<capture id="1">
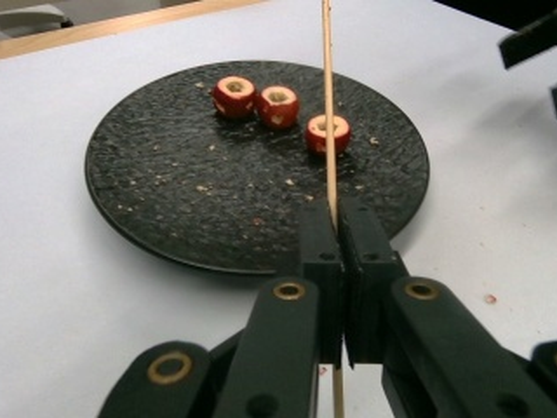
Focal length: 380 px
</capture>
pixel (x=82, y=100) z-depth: 0.300 m
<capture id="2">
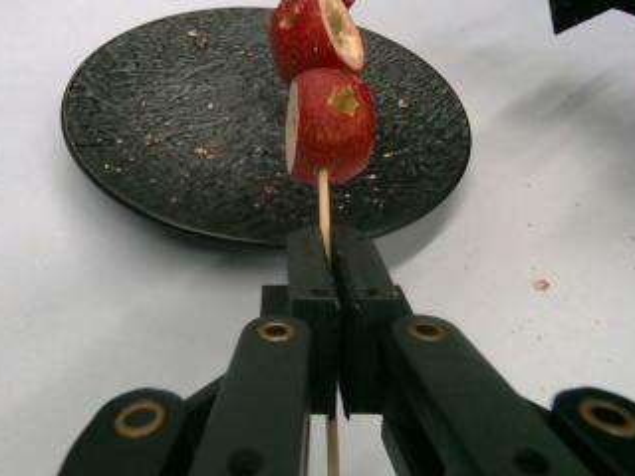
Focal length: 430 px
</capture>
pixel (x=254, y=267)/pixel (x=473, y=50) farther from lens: Pixel (x=473, y=50)
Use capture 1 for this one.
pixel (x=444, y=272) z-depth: 0.201 m
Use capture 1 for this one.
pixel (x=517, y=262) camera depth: 0.207 m
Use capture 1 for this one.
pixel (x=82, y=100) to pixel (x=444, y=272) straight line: 0.289 m
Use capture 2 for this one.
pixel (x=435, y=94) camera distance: 0.252 m
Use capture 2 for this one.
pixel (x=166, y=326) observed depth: 0.157 m
